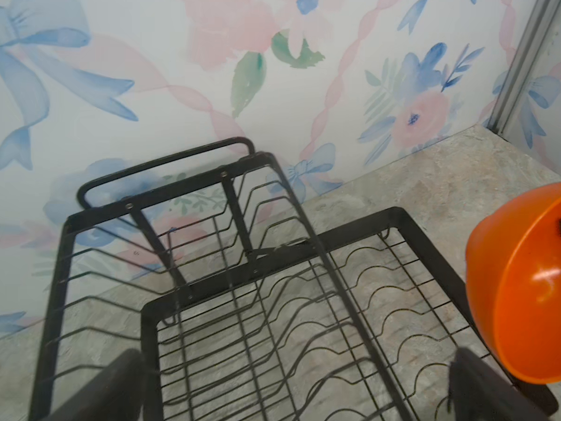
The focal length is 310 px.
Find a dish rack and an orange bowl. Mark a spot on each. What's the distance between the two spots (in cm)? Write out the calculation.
Dish rack: at (296, 332), depth: about 44.6 cm
Orange bowl: at (552, 301), depth: about 20.5 cm
Difference in the image plane: about 20.9 cm
Depth difference = 44.6 - 20.5 = 24.1 cm
Straight-line distance = sqrt(difference in the image plane^2 + depth difference^2) = sqrt(20.9^2 + 24.1^2) = 31.9 cm
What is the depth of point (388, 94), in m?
0.564
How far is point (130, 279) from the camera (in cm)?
53.4
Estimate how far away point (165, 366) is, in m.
0.430
